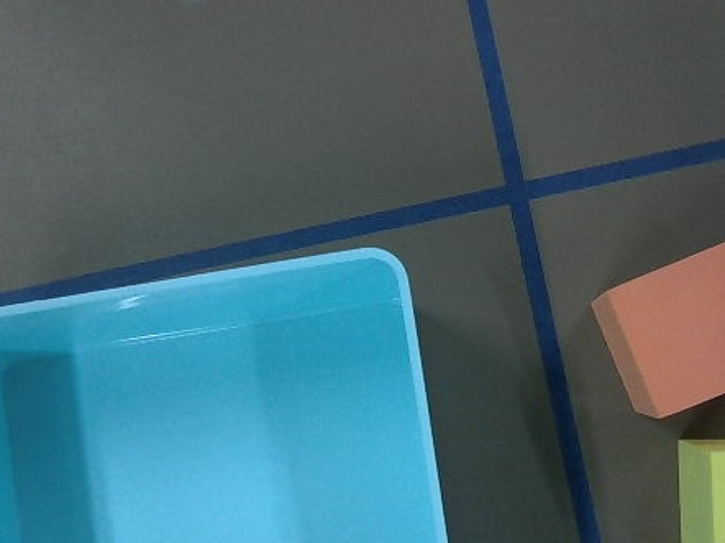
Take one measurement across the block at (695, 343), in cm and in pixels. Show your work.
Real size ~ 6.1 cm
Edge pixels: (665, 268), (717, 395)
Size in pixels = sqrt((717 - 665)**2 + (395 - 268)**2) = 137 px
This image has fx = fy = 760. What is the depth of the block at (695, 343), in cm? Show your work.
Depth = focal length * real size / size in pixels = 760 * 6.1 / 137 = 33.8 cm
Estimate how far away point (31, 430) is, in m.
0.408
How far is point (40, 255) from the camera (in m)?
0.414
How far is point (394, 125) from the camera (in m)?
0.406
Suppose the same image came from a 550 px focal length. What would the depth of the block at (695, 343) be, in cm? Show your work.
Depth = focal length * real size / size in pixels = 550 * 6.1 / 137 = 24.5 cm
